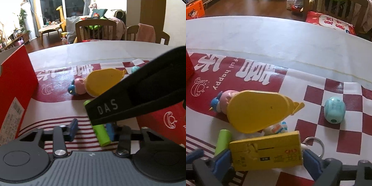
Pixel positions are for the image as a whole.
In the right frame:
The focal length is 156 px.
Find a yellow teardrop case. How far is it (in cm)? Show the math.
Pixel: (257, 111)
Edges: (228, 120), (286, 96)
Size in pixels = √((286 − 228)² + (120 − 96)²) = 63 px
Actual size ≈ 7.2 cm
Depth = focal length × actual size ÷ size in pixels = 156 × 7.2 ÷ 63 = 17.8 cm
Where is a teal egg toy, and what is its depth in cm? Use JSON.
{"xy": [334, 110], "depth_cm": 18.9}
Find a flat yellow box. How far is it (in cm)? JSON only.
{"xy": [267, 152], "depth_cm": 14.4}
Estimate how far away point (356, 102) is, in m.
0.205
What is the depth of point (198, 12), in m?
1.972
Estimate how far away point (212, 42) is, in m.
0.317
